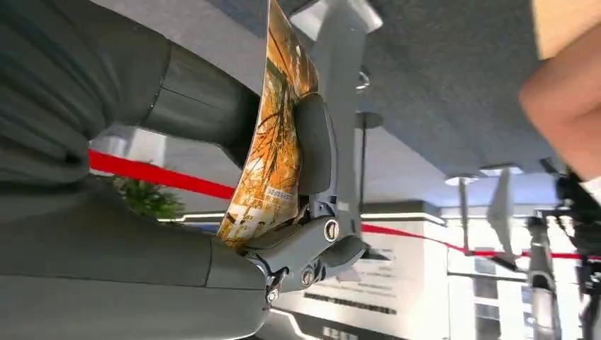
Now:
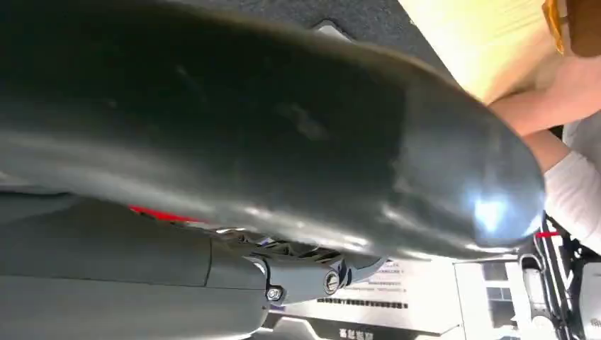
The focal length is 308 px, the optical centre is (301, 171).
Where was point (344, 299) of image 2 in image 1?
[332, 297]
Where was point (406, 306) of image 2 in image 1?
[394, 312]
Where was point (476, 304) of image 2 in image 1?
[463, 320]
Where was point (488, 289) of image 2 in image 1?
[477, 305]
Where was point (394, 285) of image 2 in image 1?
[384, 290]
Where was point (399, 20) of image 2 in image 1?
out of view
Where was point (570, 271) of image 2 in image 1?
[584, 295]
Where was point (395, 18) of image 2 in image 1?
out of view
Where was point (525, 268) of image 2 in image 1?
[535, 286]
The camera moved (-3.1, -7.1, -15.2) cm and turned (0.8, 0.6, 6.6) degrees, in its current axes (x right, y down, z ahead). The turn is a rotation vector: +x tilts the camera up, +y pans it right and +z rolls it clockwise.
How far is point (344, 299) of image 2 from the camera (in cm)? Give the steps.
Match in image 1: (332, 297)
Lens distortion: small
Corrected for the turn = (332, 297) rotated by (-0.8, -0.6, -6.6) degrees = (344, 298)
Shift in y = 298 - 299 = -1 px, too small to triangulate
Depth by eye ≈ 586.6 cm
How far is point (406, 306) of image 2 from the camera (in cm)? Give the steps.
Match in image 1: (394, 312)
Lens distortion: small
Corrected for the turn = (394, 312) rotated by (-0.8, -0.6, -6.6) degrees = (407, 305)
Shift in x = 407 - 406 = 1 px, too small to triangulate
Depth by eye ≈ 505.8 cm
